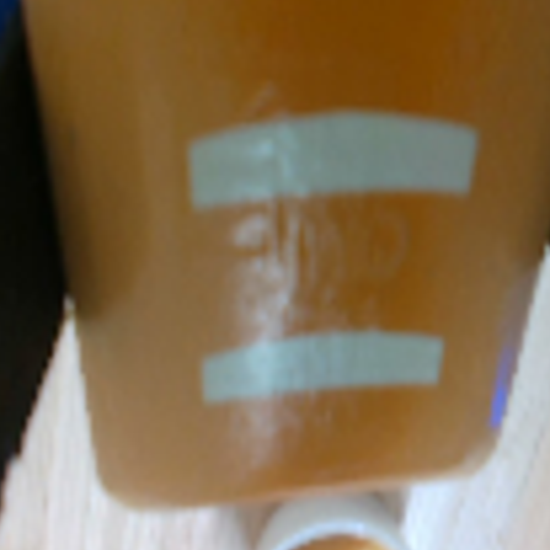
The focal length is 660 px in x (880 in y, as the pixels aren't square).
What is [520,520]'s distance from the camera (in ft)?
1.307

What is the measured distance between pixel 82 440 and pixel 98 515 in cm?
4.1

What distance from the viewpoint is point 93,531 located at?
1.323 ft

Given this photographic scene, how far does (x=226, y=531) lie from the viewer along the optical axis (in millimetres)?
403

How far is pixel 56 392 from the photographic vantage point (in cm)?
37.3

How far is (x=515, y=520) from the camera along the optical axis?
0.398 meters

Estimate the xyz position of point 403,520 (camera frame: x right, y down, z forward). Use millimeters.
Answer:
(76, 108, 393)

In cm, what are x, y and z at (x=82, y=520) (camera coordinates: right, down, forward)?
(-11.4, 10.9, 40.1)

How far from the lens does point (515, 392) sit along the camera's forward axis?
37.0cm

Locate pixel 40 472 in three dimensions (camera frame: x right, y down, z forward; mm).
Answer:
(-136, 85, 389)

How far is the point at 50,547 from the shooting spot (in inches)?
16.05

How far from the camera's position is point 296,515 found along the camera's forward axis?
0.361m

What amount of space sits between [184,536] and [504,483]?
0.629ft

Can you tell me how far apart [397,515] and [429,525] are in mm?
32

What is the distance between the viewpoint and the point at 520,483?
1.280 feet
